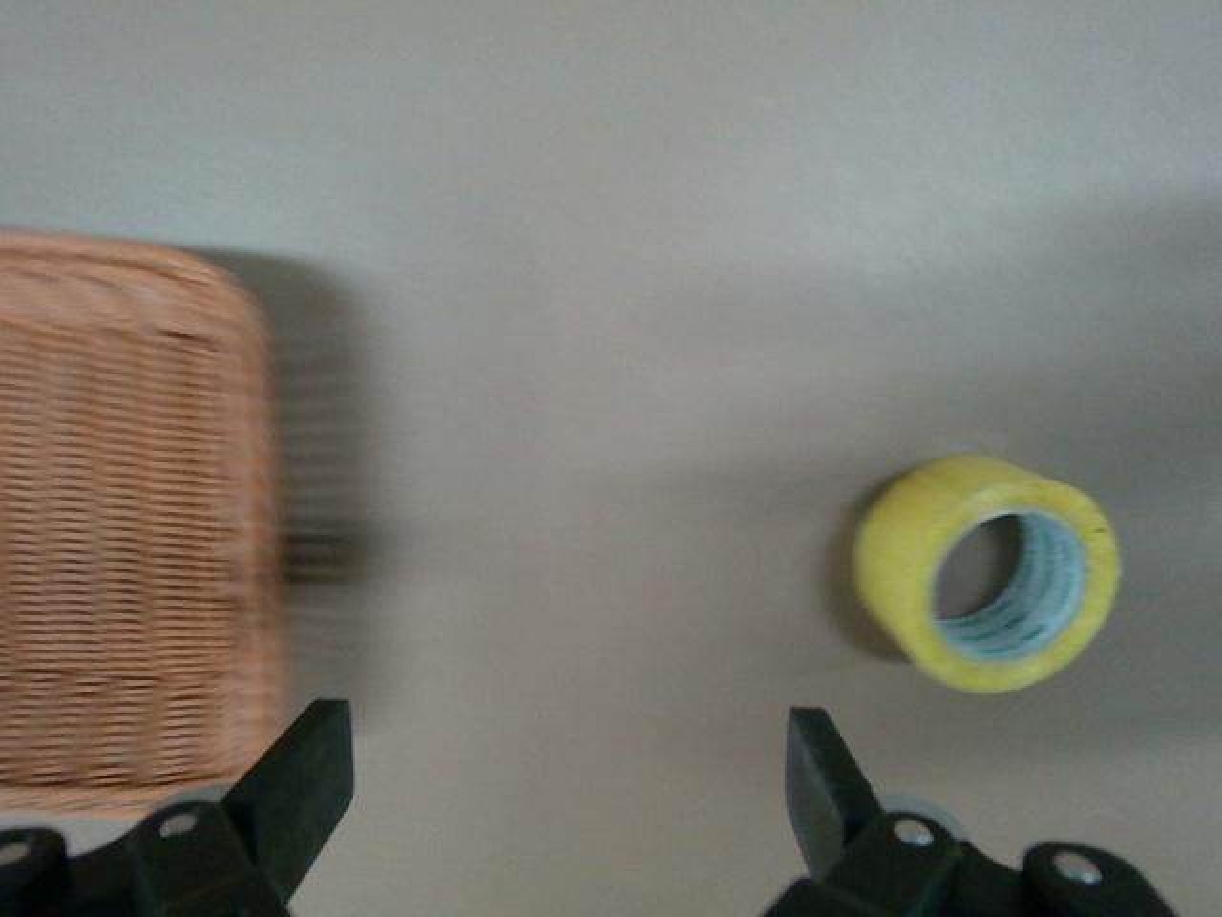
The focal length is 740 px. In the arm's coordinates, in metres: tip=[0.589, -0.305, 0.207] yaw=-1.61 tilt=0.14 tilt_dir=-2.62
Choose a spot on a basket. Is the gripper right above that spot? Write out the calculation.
Basket: at (142, 635)
Where the gripper would land: (563, 505)
Gap right in the image: about -0.209 m
Gap up in the image: about -0.056 m
Image right, in the arm's axes = (cos(yaw), sin(yaw)) = (cos(-1.61), sin(-1.61)) = (-0.039, -0.999)
Image up, in the arm's axes = (-sin(yaw), cos(yaw)) = (0.999, -0.039)
Move = gap right * image right + gap up * image up = -0.209 * (-0.039, -0.999) + (-0.056) * (0.999, -0.039) = (-0.048, 0.211) m
New position = tip + move = (0.589, -0.305) + (-0.048, 0.211) = (0.541, -0.094) m
Distance to move = sqrt((-0.048)^2 + 0.211^2) = 0.216 m
Lined up (within 0.02 m)? 0.216 >= 0.02, so no
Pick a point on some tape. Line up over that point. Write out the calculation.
Tape: at (1054, 602)
Where the gripper would land: (563, 505)
Gap right in the image: about 0.243 m
Gap up in the image: about -0.053 m
Image right, in the arm's axes = (cos(yaw), sin(yaw)) = (cos(-1.61), sin(-1.61)) = (-0.039, -0.999)
Image up, in the arm's axes = (-sin(yaw), cos(yaw)) = (0.999, -0.039)
Move = gap right * image right + gap up * image up = 0.243 * (-0.039, -0.999) + (-0.053) * (0.999, -0.039) = (-0.062, -0.241) m
New position = tip + move = (0.589, -0.305) + (-0.062, -0.241) = (0.527, -0.546) m
Distance to move = sqrt((-0.062)^2 + (-0.241)^2) = 0.249 m
Lined up before moving (within 0.02 m)? 0.249 >= 0.02, so no
